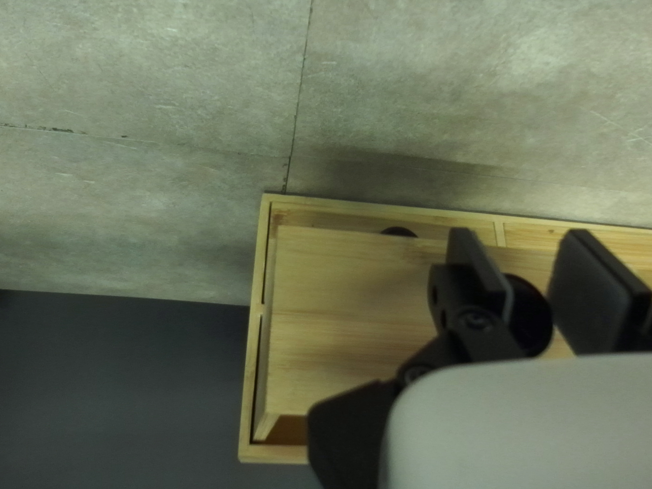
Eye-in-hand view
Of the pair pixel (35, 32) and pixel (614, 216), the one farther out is pixel (614, 216).
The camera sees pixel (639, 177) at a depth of 29.9 centimeters.
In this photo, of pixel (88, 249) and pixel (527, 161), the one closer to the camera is pixel (527, 161).
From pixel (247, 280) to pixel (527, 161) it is 29.3 centimeters.
